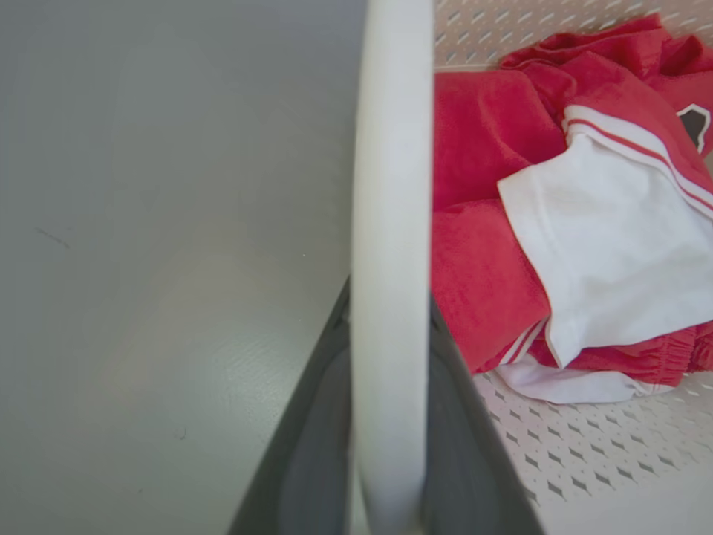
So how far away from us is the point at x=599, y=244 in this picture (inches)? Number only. 6.4
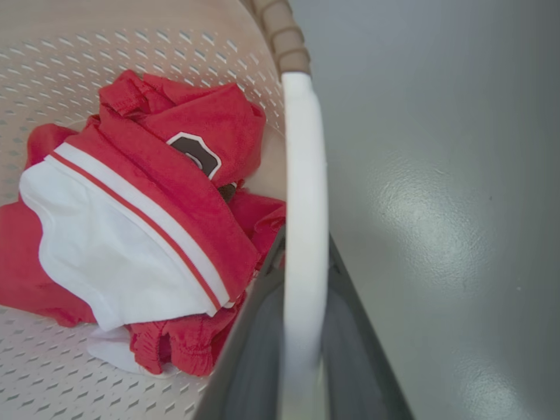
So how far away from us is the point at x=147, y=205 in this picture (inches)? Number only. 6.1
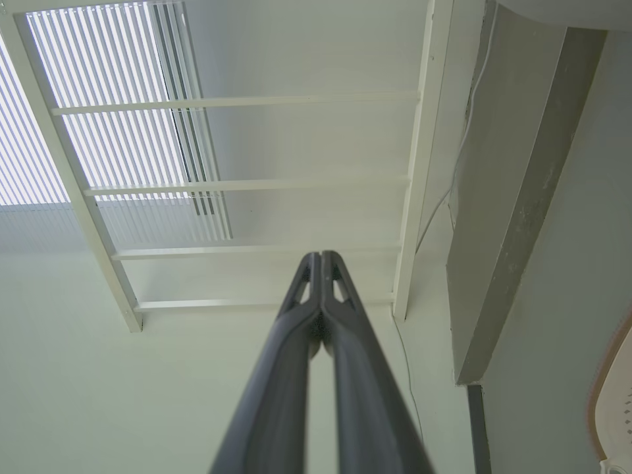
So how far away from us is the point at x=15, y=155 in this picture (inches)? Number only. 38.4
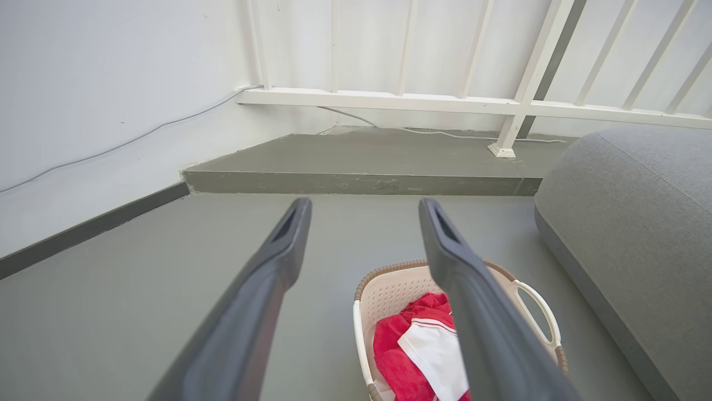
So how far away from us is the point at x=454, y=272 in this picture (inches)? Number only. 3.0
